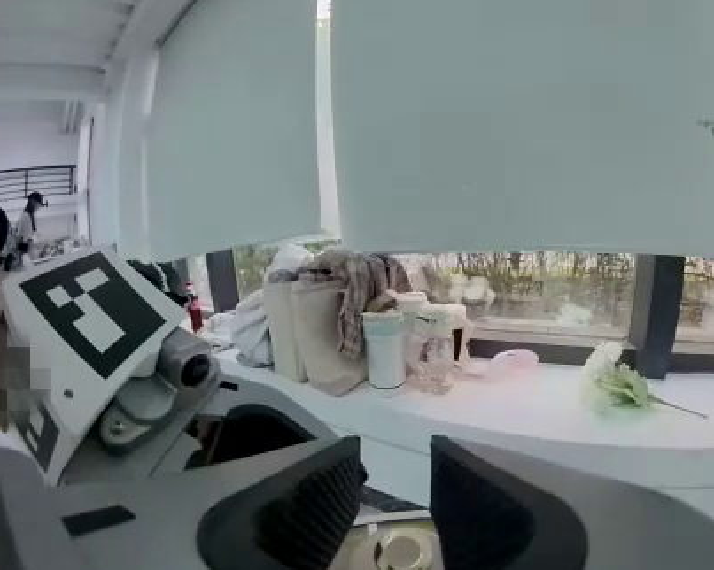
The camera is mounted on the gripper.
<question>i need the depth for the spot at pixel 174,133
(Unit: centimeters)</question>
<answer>138.5 centimeters</answer>
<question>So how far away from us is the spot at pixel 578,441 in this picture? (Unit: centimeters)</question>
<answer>30.7 centimeters</answer>
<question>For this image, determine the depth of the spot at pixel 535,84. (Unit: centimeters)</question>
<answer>45.2 centimeters</answer>
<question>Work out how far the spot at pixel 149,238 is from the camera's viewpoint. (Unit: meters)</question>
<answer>1.771 meters</answer>
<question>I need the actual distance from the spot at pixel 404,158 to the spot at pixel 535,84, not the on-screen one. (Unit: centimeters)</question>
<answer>36.7 centimeters</answer>
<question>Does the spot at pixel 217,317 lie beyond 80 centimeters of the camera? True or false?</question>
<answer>True</answer>
